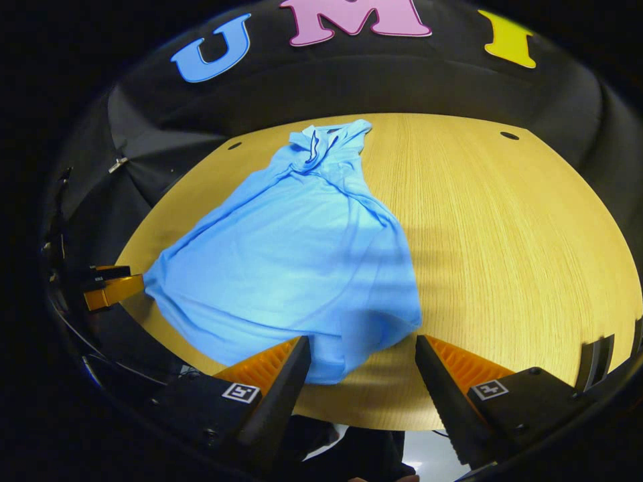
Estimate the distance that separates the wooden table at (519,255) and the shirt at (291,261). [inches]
9.4 in or so.
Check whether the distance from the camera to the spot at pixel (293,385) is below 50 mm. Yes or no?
No
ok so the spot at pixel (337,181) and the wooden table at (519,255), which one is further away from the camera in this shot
the spot at pixel (337,181)
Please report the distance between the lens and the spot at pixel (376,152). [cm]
34.9 cm from the camera.
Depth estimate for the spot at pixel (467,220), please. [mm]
The spot at pixel (467,220) sits about 196 mm away.
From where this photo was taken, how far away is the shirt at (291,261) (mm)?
It's roughly 220 mm from the lens.
